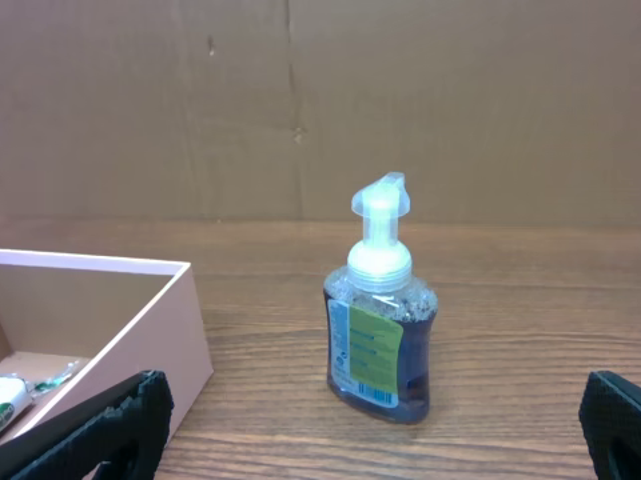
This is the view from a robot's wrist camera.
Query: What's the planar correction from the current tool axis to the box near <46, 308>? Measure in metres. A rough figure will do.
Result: 0.26 metres to the left, then 0.12 metres down
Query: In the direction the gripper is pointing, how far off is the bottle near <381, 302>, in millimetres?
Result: 162 millimetres
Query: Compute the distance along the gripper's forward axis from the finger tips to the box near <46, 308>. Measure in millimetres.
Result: 217 millimetres
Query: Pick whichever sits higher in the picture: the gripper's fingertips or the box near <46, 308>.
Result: the box near <46, 308>
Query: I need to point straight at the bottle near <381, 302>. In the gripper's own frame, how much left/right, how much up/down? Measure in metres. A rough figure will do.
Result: 0.01 metres to the right, then 0.08 metres down
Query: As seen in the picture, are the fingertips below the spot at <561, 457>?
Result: no
